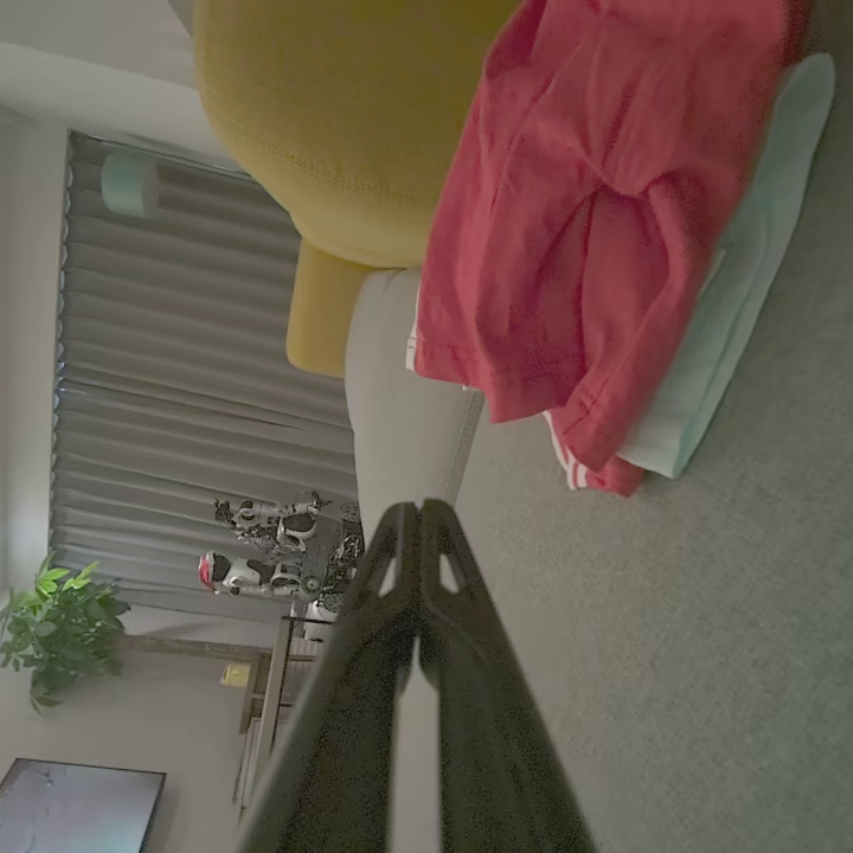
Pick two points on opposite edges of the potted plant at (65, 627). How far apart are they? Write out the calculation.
Actual size: about 71.3 cm
Endpoints: (13, 668), (116, 589)
Size in the image = sqrt((116 - 13)^2 + (668 - 589)^2) = 130 px
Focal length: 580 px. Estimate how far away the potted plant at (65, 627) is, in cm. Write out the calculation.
Depth = focal length * actual size / size in the image = 580 * 71.3 / 130 = 318.1 cm
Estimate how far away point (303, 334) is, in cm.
294.5
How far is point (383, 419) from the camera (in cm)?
103.2
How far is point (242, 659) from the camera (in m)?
3.447
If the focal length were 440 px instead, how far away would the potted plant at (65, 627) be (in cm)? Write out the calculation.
Depth = focal length * actual size / size in the image = 440 * 71.3 / 130 = 241.3 cm
